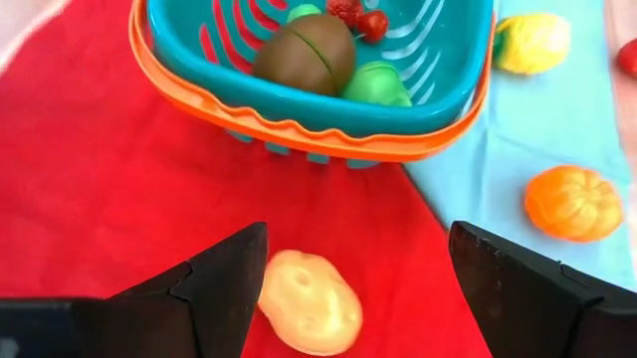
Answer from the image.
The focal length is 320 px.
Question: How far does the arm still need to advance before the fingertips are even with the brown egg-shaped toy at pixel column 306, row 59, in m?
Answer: 0.090 m

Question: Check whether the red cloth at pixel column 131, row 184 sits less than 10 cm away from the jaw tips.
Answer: no

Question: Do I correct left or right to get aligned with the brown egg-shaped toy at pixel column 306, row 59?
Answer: left

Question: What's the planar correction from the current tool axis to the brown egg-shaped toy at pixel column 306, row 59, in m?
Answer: 0.019 m left and 0.059 m up

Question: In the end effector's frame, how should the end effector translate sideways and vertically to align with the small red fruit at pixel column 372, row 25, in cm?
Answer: 3.0 cm right and 8.6 cm up

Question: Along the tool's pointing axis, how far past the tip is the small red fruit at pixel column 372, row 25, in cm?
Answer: 19.0 cm

